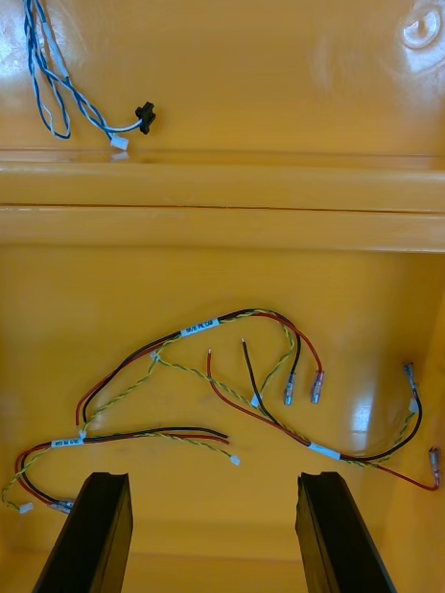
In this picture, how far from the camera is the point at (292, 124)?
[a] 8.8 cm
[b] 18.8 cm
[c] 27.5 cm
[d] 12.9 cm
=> b
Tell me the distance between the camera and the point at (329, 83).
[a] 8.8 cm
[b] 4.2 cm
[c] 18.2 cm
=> c
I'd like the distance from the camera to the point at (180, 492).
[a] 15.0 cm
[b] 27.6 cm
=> b
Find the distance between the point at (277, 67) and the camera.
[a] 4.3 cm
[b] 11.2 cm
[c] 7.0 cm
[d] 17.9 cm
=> d
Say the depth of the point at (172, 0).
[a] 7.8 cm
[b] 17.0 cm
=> b
